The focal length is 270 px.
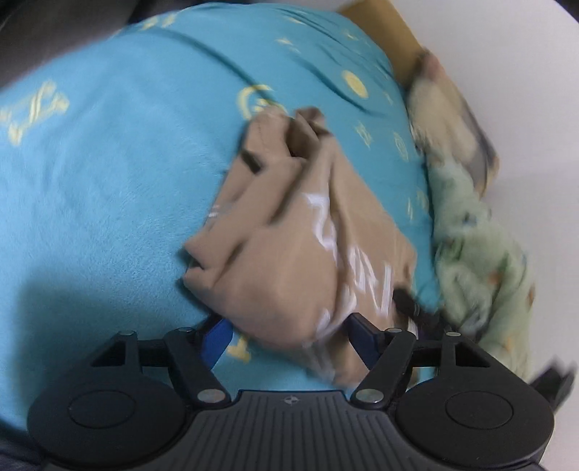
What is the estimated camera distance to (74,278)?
0.102 metres

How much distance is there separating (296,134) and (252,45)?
164 millimetres

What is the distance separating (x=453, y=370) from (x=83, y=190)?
0.182m

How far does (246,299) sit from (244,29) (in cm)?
34.1

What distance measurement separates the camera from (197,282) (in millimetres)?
136

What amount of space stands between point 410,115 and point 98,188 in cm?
96.8

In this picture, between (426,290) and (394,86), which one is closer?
(426,290)

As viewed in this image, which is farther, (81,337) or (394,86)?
(394,86)

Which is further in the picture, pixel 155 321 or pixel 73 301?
pixel 155 321

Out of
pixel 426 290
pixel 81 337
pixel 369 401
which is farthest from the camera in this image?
pixel 426 290

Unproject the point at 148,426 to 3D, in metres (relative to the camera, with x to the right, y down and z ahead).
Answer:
(-0.032, 0.038, 0.044)

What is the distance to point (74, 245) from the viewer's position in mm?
105

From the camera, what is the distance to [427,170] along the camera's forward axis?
80.4 centimetres

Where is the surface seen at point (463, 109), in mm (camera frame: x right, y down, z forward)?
(717, -600, 838)

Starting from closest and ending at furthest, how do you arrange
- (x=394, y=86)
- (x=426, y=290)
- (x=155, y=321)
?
(x=155, y=321) → (x=426, y=290) → (x=394, y=86)

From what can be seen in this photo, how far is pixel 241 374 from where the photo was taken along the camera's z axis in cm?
15.7

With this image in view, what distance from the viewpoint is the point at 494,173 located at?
100.4 centimetres

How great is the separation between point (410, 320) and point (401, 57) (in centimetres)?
106.4

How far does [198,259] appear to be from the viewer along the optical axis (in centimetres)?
14.2

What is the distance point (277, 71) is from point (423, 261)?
485mm

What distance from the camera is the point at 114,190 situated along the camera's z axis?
4.92 inches

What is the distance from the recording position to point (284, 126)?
0.222 m

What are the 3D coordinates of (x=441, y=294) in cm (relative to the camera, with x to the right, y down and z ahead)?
(37.8, 10.5, 60.2)
